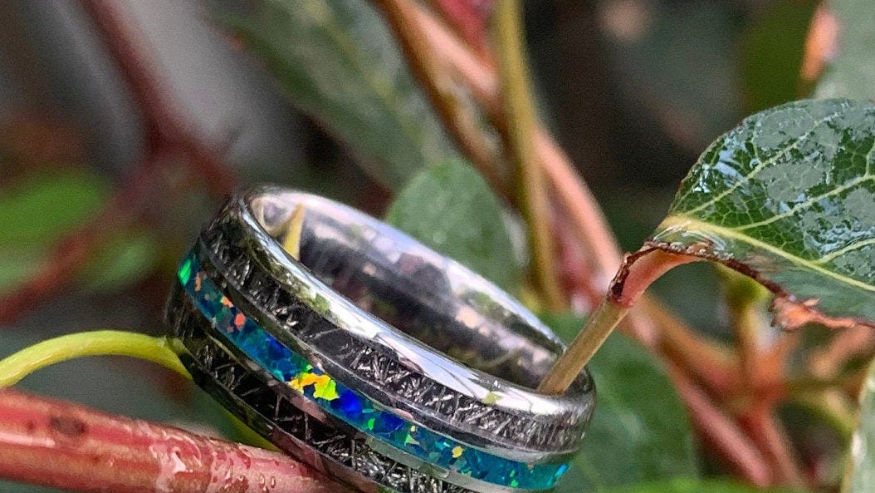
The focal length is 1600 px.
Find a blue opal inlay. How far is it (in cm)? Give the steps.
Location: (352, 400)
Edge pixels: (178, 278), (546, 490)
Size in pixels = √((546 − 178)² + (490 − 278)²) = 425 px
Real size ≈ 2.1 cm
Depth = focal length × real size / size in pixels = 1600 × 2.1 / 425 = 7.9 cm
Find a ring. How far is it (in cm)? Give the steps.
Location: (373, 358)
Edge pixels: (188, 253), (565, 468)
Size in pixels = √((565 − 188)² + (468 − 253)²) = 434 px
Real size ≈ 2.2 cm
Depth = focal length × real size / size in pixels = 1600 × 2.2 / 434 = 8.1 cm
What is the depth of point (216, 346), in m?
0.080
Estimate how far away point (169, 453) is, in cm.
6.9
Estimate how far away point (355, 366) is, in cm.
7.8
